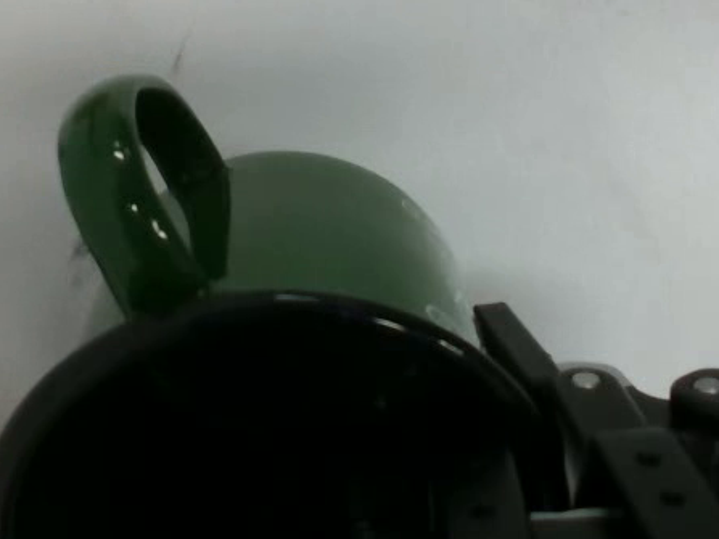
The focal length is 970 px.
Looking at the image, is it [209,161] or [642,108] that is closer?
[209,161]

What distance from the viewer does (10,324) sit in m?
0.273

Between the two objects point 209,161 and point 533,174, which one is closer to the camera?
point 209,161

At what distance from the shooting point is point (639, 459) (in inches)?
4.74

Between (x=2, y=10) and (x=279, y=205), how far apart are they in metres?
0.145

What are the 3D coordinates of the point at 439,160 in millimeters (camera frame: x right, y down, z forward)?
(22, -30, 267)

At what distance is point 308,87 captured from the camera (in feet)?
0.874

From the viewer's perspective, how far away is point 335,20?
0.264 meters

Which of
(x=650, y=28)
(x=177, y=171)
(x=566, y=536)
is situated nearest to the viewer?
(x=566, y=536)

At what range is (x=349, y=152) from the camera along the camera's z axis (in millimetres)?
268

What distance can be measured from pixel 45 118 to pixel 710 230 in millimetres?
184

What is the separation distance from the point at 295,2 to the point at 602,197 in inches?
3.89

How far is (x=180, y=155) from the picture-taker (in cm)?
17.9

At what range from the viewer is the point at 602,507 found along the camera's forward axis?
124 mm

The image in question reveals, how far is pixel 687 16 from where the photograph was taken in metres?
0.259

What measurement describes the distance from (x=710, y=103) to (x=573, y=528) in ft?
0.581

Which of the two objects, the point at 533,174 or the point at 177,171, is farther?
the point at 533,174

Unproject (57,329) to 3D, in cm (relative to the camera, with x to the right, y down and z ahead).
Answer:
(-8.5, 1.7, 27.4)

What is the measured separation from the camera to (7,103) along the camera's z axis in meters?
0.268

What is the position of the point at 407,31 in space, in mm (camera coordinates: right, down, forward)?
(13, -65, 263)

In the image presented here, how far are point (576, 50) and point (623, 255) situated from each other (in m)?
0.057

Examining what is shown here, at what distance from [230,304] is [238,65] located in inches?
6.04

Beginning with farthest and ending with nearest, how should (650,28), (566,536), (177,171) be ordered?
(650,28)
(177,171)
(566,536)
